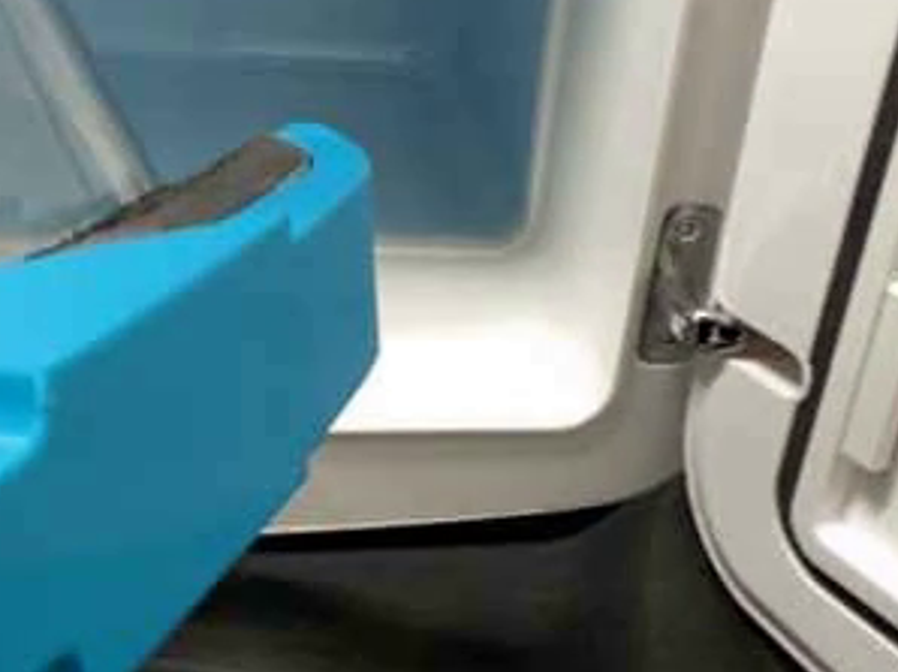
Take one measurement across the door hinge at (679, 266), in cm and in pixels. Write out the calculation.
Physical size: about 2.8 cm
Edge pixels: (669, 213), (696, 355)
Apparent size = sqrt((696 - 669)^2 + (355 - 213)^2) = 145 px
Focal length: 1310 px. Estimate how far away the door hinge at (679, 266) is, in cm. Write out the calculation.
Distance from the camera = focal length * physical size / apparent size = 1310 * 2.8 / 145 = 25.3 cm
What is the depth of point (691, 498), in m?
0.268
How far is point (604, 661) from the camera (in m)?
0.248
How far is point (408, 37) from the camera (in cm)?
43.6
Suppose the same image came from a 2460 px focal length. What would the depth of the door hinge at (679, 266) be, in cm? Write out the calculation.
Distance from the camera = focal length * physical size / apparent size = 2460 * 2.8 / 145 = 47.5 cm
